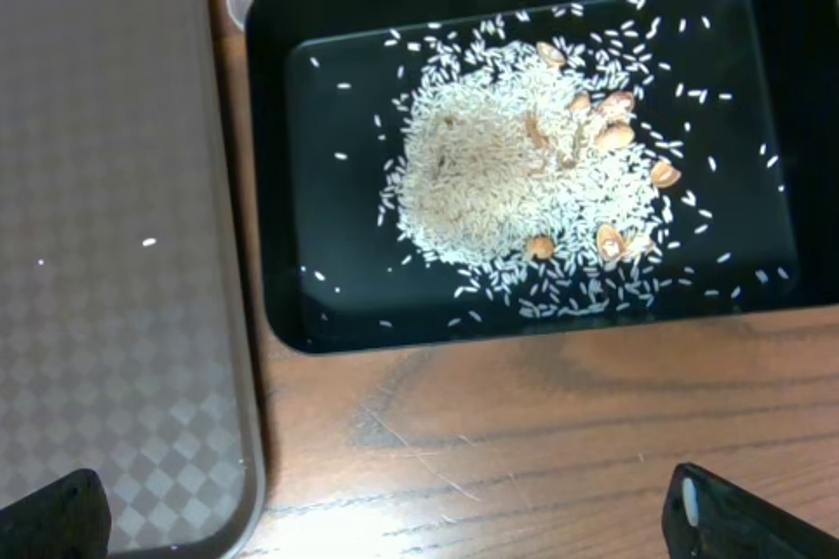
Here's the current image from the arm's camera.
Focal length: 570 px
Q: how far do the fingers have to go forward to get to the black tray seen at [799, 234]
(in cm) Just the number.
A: 19.6
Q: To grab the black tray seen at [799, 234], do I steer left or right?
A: right
